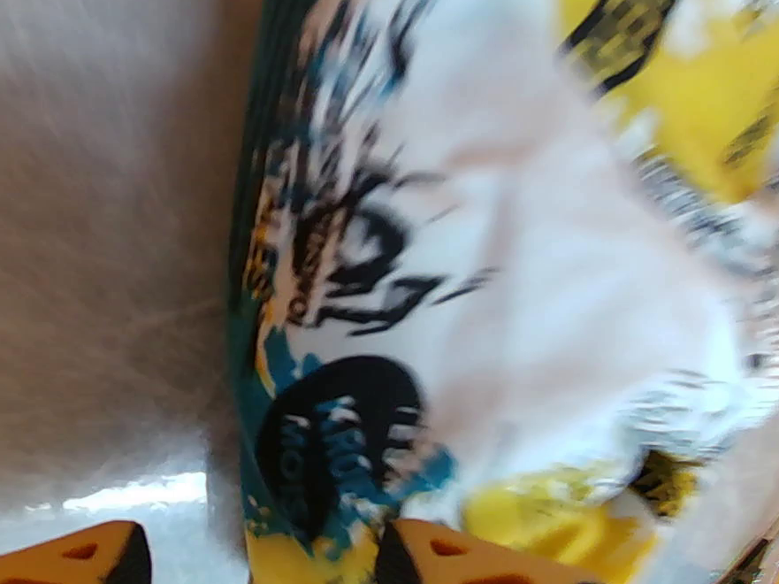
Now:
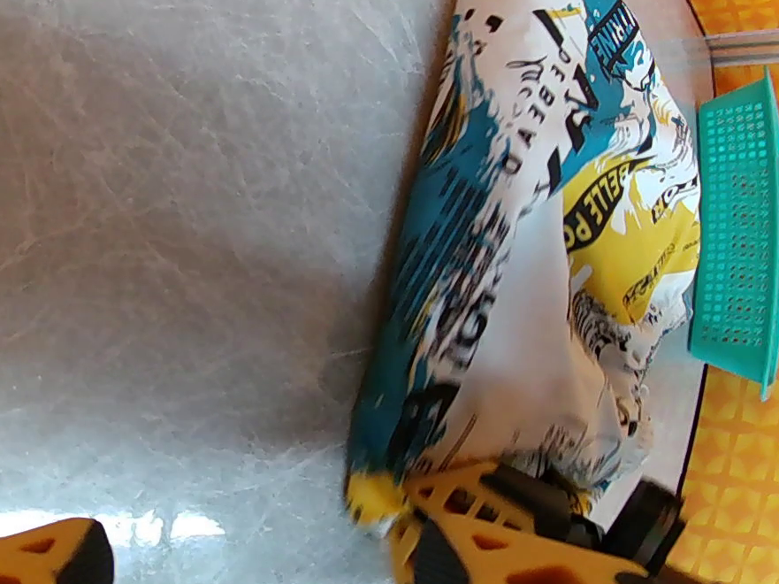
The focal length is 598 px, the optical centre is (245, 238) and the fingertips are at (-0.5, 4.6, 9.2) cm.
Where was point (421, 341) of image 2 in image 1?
[268, 297]
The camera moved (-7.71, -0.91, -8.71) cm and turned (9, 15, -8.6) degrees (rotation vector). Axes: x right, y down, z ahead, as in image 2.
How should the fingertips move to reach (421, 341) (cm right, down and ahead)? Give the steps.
Match in image 1: (268, 297)
Lens distortion: small
With the camera's turn undone = (268, 297) rotated by (-9, -15, 8.6) degrees = (91, 388)
Shift in x = 91 − 421 = -330 px
Pixels from centre = 91 − 245 = -154 px
Depth = (focal length × move right − pixels from centre × move ahead) ÷ shift = (598 × (-7.71) − (-154) × (-8.71)) ÷ (-330) = (-4610.58 − 1341.34) ÷ (-330) = -5951.92 ÷ (-330) = 18.0 cm
Right of the camera ≈ 5.5 cm
Down from the camera ≈ 3.2 cm
Offset = (right, down, depth) − fingertips = (5.5, 3.2, 18.0) − (-0.5, 4.6, 9.2) = (6.0, -1.4, 8.8) cm
If I closed now, would that point be between the fingertips? no
